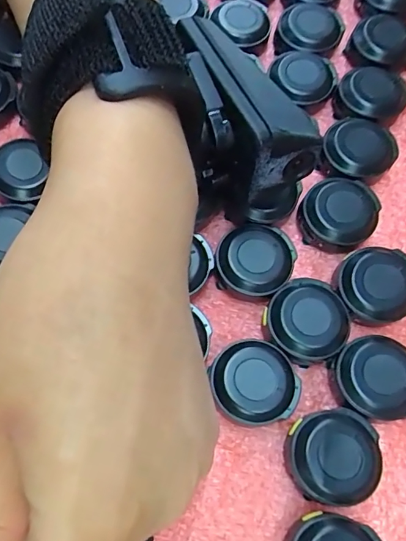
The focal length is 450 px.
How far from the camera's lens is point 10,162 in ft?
0.566

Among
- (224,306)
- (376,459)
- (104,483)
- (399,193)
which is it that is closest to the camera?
(104,483)

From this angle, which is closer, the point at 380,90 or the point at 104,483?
the point at 104,483

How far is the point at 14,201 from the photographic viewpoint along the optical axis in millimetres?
171

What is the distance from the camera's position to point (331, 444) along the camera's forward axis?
0.148m

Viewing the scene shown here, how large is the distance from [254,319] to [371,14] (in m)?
0.158

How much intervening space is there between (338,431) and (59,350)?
0.102 metres

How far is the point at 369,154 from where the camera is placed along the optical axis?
19.1 centimetres

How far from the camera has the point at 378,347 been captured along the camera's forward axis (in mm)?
162

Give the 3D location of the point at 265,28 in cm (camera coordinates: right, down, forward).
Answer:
(2.9, -11.4, 22.0)

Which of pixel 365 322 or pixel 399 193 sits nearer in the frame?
pixel 365 322

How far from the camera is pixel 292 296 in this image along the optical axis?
0.168 meters

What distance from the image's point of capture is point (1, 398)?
0.284 feet

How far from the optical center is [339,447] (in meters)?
0.147

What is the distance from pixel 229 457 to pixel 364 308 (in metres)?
0.072

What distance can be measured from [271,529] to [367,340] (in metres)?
0.072

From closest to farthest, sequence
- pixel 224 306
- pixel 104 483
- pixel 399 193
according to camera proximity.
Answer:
pixel 104 483
pixel 224 306
pixel 399 193

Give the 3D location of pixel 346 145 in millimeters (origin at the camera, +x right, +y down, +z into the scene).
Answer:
(58, -51, 192)

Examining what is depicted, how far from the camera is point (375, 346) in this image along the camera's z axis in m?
0.162

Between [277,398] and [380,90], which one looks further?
[380,90]

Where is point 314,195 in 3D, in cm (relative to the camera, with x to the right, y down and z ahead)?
(4.4, -3.0, 18.6)

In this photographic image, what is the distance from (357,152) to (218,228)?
0.209 ft
